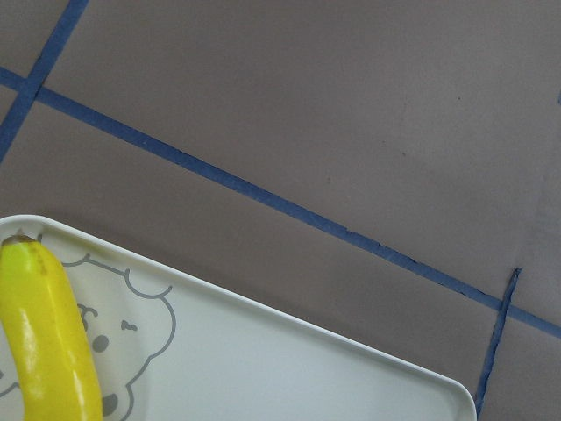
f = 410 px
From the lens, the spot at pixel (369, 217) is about 0.320 m away.
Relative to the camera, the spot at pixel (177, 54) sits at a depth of 0.281 m.
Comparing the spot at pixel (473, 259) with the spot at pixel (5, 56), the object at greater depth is the spot at pixel (473, 259).
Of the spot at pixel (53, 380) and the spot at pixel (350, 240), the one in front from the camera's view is the spot at pixel (53, 380).
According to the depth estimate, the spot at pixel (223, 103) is 0.289 m from the camera.
